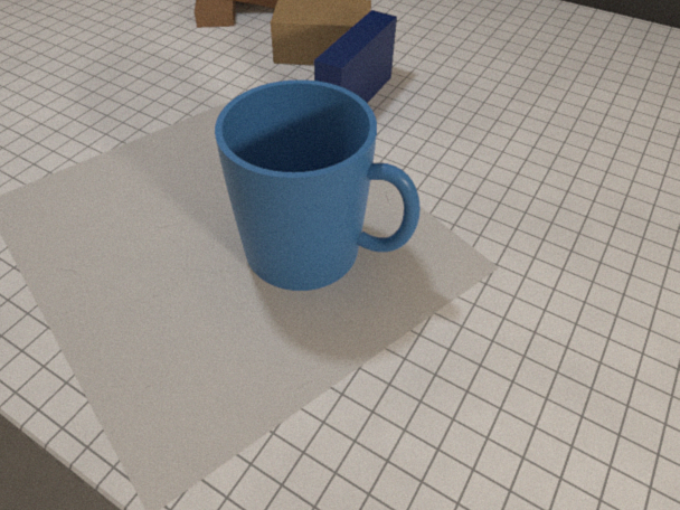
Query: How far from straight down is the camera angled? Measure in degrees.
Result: 41
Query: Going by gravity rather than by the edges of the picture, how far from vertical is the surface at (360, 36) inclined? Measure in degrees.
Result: 90
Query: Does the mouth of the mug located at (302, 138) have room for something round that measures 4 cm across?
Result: Yes.
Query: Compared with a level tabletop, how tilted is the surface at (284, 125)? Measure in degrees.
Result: 87
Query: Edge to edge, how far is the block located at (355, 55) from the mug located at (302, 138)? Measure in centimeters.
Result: 9
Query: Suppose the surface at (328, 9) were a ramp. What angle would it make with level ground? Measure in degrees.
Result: 0
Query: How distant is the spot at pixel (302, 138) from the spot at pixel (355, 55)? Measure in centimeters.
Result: 12
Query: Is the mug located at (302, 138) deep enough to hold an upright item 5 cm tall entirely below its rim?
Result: Yes.
